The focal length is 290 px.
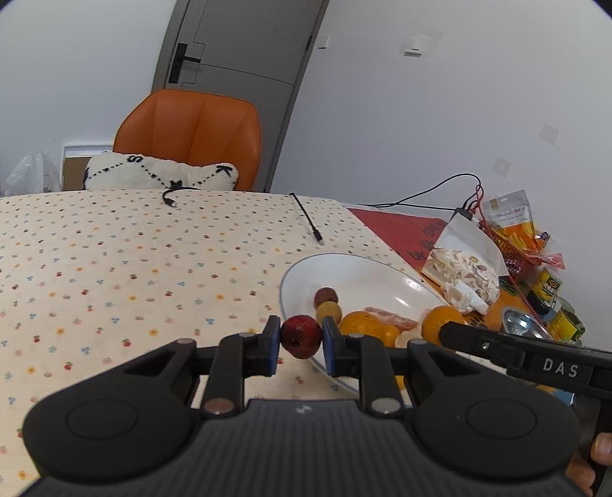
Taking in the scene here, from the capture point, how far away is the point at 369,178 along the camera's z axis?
46.70 inches

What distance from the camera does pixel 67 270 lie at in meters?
0.225

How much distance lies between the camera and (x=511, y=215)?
64.1 centimetres

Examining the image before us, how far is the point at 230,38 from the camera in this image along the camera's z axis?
1213mm

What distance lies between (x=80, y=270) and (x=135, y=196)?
20.3 cm

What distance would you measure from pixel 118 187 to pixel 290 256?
577 millimetres

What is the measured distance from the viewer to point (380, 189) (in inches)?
45.17

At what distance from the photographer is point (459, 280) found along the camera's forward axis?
0.385 m

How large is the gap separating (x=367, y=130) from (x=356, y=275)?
1.040 m

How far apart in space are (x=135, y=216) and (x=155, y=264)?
0.118 metres

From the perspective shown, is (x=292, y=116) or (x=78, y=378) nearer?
(x=78, y=378)

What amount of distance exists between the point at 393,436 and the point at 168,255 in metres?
0.312

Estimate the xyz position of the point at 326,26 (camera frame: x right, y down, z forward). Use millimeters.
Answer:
(144, -1402, 1322)

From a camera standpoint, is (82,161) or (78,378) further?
(82,161)

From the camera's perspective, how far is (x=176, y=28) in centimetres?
102.9

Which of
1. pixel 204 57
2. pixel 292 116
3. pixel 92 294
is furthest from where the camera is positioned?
pixel 292 116

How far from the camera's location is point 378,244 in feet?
1.643

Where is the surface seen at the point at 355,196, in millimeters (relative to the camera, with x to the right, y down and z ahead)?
(237, -268, 1266)

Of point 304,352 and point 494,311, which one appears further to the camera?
point 494,311

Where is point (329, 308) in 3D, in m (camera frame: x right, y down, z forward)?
(0.024, 0.050, 0.264)

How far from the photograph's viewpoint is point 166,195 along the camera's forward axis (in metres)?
0.432

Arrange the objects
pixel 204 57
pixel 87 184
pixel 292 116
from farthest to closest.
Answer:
pixel 292 116
pixel 204 57
pixel 87 184

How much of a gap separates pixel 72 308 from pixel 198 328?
0.416ft
